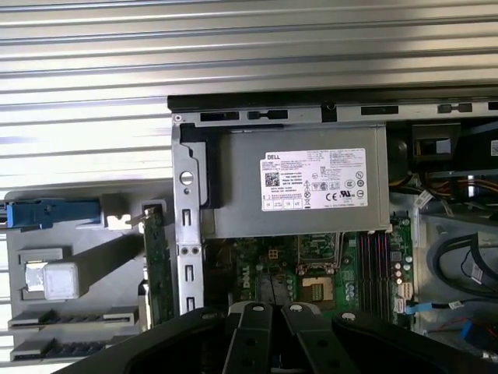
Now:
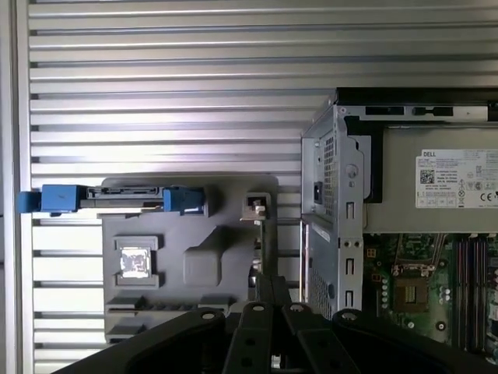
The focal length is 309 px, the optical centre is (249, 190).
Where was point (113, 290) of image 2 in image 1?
[19, 305]
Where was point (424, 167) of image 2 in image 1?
[268, 170]
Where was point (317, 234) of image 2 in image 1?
hidden
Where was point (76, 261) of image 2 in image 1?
out of view
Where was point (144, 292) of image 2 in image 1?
[52, 305]
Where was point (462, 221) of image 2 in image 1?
[310, 222]
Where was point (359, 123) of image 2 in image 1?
[194, 130]
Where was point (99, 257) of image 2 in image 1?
[6, 272]
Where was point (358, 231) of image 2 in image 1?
[195, 238]
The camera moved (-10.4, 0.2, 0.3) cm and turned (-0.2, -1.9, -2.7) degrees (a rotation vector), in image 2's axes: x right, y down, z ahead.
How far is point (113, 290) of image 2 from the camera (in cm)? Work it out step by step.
In image 1: (19, 305)
Lens distortion: small
With the camera's turn undone = (19, 305) rotated by (0.2, 1.9, 2.7) degrees = (30, 291)
Shift in x = 30 - 113 = -83 px
Pixels from centre = 30 - 249 = -219 px
Depth = (focal length · move right - pixels from centre · move ahead) / shift = (309 · (-10.4) - (-219) · 0.3) / (-83) = (-3213.6 - (-65.7)) / (-83) = -3147.9 / (-83) = 37.9 cm
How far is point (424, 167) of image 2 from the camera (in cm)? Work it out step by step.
In image 1: (268, 170)
Lens distortion: small
With the camera's turn undone = (268, 170) rotated by (0.2, 1.9, 2.7) degrees = (279, 170)
Shift in x = 279 - 424 = -145 px
Pixels from centre = 279 - 249 = 30 px
Depth = (focal length · move right - pixels from centre · move ahead) / shift = (309 · (-10.4) - 30 · 0.3) / (-145) = (-3213.6 - 9) / (-145) = -3222.6 / (-145) = 22.2 cm
